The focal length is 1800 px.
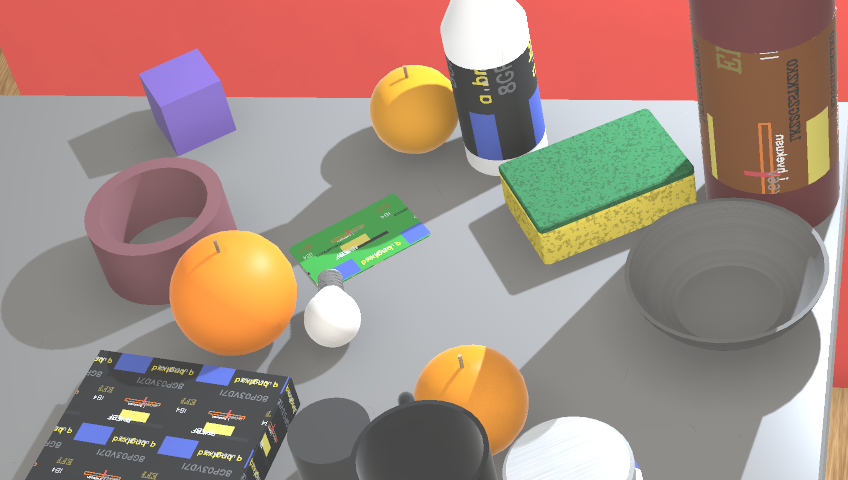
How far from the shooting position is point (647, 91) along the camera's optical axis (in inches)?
68.05

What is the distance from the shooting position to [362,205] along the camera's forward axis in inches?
49.95

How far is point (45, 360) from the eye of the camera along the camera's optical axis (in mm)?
1213

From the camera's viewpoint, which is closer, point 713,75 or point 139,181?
point 713,75

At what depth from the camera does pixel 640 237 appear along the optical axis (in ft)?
3.761

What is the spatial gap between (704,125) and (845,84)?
569 mm

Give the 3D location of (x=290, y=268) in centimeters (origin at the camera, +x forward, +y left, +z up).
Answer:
(116.8, 8.6, -1.8)

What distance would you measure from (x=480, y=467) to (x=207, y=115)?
1.573 feet

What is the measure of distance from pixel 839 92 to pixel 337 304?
710mm

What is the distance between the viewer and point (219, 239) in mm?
1157

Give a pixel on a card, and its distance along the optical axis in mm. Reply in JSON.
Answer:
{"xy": [361, 239], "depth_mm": 1243}

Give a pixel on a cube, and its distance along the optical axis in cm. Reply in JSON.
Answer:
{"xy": [187, 102], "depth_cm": 131.9}

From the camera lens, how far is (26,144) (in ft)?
4.546

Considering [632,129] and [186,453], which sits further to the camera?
[632,129]

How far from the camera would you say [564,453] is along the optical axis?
2.965 ft

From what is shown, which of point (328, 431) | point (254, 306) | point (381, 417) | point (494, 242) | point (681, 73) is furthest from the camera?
point (681, 73)

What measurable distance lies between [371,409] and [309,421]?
66 mm

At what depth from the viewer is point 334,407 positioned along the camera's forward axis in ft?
3.544

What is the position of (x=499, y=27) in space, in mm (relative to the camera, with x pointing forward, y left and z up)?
(1185, -50, 140)
